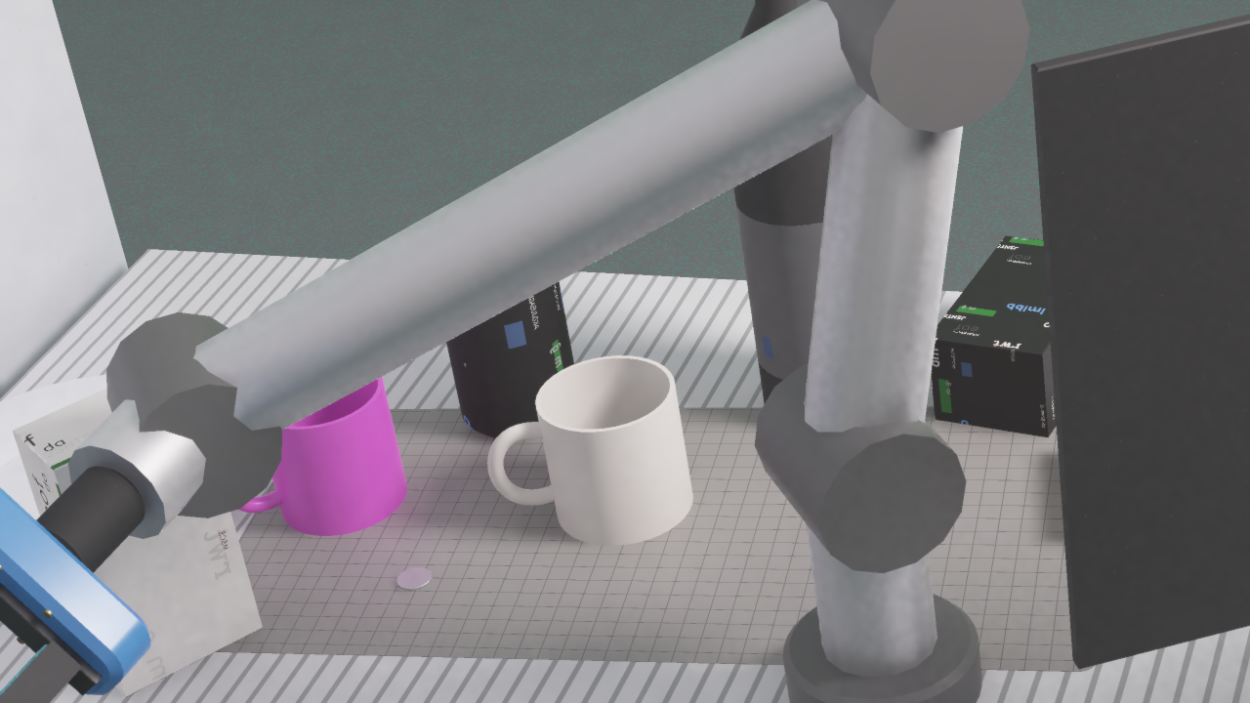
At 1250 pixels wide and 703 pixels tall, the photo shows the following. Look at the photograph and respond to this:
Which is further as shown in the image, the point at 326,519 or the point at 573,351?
the point at 573,351

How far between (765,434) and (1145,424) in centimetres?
22.7

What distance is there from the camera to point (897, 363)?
4.138ft

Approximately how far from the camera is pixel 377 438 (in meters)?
1.595

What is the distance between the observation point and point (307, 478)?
1590 mm

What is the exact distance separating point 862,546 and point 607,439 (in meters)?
0.265

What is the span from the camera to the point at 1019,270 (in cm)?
164.4

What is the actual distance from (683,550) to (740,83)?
16.21 inches

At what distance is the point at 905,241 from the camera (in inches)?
48.44

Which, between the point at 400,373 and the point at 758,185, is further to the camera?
the point at 400,373

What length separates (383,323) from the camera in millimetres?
1303

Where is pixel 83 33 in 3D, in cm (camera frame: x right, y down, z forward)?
(-87.3, -51.3, 406.9)

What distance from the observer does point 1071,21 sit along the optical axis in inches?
140.12

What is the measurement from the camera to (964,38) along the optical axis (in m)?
1.173

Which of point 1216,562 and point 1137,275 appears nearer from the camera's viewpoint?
point 1137,275

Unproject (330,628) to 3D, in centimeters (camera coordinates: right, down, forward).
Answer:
(-17.8, 16.7, 152.5)

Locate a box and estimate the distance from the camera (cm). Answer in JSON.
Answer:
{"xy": [998, 347], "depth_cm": 156.8}

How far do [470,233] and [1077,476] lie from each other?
12.88 inches
